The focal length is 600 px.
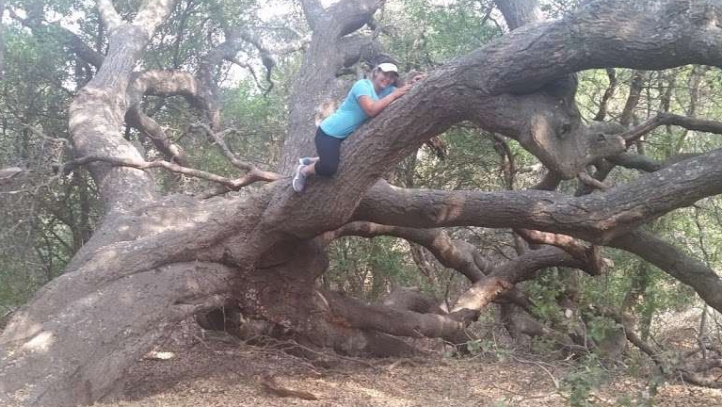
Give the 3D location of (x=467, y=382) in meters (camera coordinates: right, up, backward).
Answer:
(0.92, -1.57, -5.34)

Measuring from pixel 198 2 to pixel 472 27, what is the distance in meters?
4.11

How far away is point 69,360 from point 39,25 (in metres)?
5.71

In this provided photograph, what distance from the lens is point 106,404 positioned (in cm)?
400

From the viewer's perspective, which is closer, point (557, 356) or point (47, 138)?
point (47, 138)

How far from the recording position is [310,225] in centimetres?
450

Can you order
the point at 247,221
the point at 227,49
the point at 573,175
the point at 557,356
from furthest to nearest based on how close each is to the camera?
the point at 227,49, the point at 557,356, the point at 247,221, the point at 573,175

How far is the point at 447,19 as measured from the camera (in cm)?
720

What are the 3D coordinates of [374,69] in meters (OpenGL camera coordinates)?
(0.09, 0.92, -4.12)

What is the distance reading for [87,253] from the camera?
4861 mm

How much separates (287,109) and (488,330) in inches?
152

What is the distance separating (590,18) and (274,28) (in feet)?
24.6

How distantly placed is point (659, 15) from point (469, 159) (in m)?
3.84

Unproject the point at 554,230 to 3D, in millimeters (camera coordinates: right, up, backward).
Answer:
(1489, -206, -4769)

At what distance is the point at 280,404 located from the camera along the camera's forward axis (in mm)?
4442

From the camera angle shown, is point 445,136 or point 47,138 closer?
point 47,138

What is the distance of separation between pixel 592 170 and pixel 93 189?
19.9 feet

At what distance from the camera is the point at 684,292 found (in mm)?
6500

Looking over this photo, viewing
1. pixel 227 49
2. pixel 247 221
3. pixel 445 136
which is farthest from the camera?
pixel 227 49

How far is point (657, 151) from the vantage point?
22.6 ft

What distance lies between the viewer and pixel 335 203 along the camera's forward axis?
420cm

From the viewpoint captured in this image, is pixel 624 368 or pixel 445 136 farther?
pixel 445 136

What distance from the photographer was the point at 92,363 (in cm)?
402
